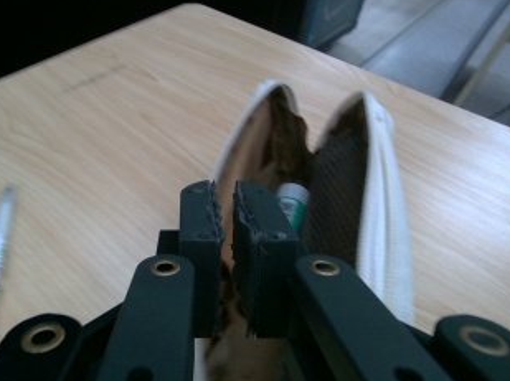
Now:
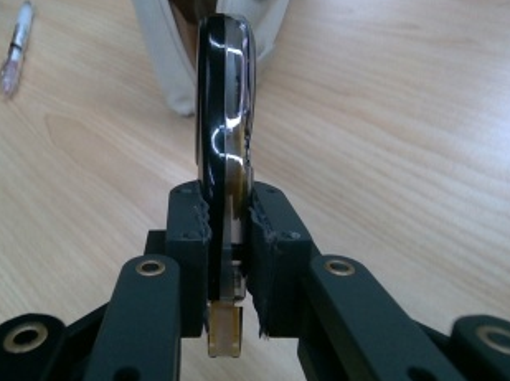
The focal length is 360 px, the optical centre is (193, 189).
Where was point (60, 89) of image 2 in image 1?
hidden
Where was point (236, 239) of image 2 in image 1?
moved
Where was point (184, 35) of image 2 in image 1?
out of view
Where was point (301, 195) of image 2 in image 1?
out of view
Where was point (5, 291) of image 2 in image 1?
out of view
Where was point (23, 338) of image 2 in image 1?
on the gripper
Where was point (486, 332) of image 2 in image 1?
on the gripper
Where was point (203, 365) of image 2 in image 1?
out of view
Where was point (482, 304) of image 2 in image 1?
out of view
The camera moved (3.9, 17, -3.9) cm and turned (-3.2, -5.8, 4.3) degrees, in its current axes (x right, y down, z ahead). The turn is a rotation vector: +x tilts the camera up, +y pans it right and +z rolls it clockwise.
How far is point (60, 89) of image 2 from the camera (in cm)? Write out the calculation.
Match in image 1: hidden, so can't triangulate
Depth by eye ~ 25.7 cm
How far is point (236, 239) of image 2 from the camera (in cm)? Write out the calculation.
Match in image 1: it moved, so can't triangulate
Depth by eye ~ 9.0 cm
